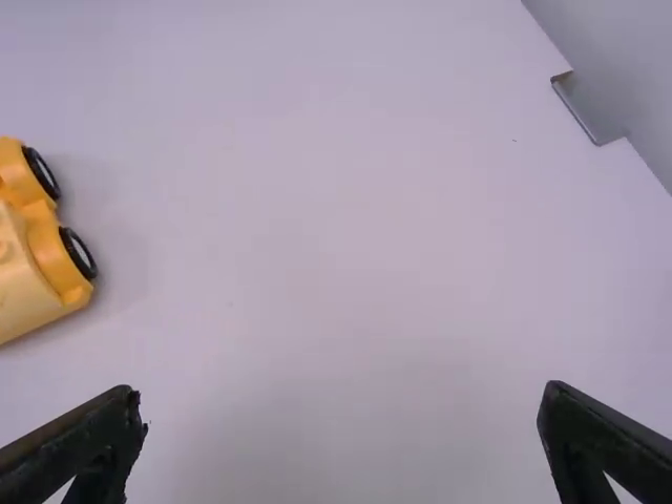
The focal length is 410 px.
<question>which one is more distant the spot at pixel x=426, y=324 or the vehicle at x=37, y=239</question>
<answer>the spot at pixel x=426, y=324</answer>
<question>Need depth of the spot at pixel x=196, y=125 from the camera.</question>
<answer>24 cm</answer>
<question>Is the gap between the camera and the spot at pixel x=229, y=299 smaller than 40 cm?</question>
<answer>yes</answer>
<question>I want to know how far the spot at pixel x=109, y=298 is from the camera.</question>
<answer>20 cm</answer>
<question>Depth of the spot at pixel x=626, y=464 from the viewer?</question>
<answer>7 cm</answer>
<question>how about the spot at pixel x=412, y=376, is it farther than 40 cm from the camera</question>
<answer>no</answer>
